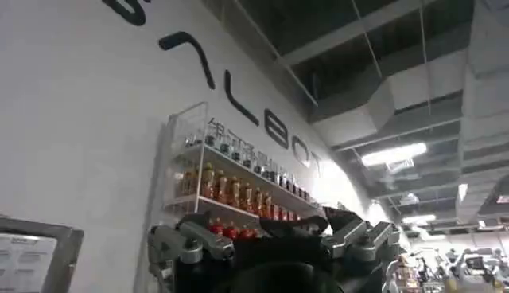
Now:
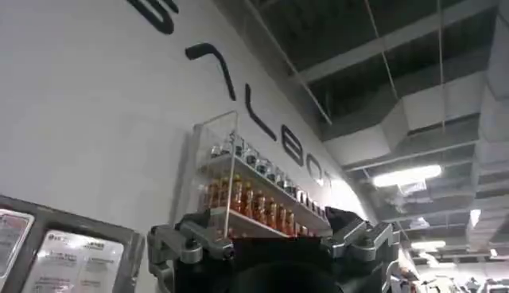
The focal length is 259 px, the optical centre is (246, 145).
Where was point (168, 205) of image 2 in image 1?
[144, 195]
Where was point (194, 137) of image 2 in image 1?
[169, 127]
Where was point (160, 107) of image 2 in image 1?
[133, 99]
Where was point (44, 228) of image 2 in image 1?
out of view
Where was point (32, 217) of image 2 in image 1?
out of view
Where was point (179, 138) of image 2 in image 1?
[154, 129]
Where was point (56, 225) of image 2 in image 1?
out of view
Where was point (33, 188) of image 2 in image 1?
out of view
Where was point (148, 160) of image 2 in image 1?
[122, 152]
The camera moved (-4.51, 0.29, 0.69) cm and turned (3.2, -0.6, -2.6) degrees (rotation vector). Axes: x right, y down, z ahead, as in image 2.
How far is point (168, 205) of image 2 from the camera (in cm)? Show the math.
Match in image 1: (144, 195)
Lens distortion: small
Without the rotation = (144, 195) rotated by (-3.2, 0.6, 2.6) degrees = (143, 205)
Shift in x = 143 - 168 = -25 px
Pixels from centre = 143 - 246 = -103 px
Depth = (focal length × move right - pixels from centre × move ahead) / shift = (259 × (-4.51) - (-103) × 0.69) / (-25) = (-1168.09 - (-71.07)) / (-25) = -1097.02 / (-25) = 43.9 cm
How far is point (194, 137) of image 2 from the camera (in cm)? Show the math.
Match in image 1: (169, 127)
Lens distortion: small
Without the rotation = (169, 127) rotated by (-3.2, 0.6, 2.6) degrees = (173, 138)
Shift in x = 173 - 194 = -21 px
Pixels from centre = 173 - 246 = -73 px
Depth = (focal length × move right - pixels from centre × move ahead) / shift = (259 × (-4.51) - (-73) × 0.69) / (-21) = (-1168.09 - (-50.37)) / (-21) = -1117.72 / (-21) = 53.2 cm
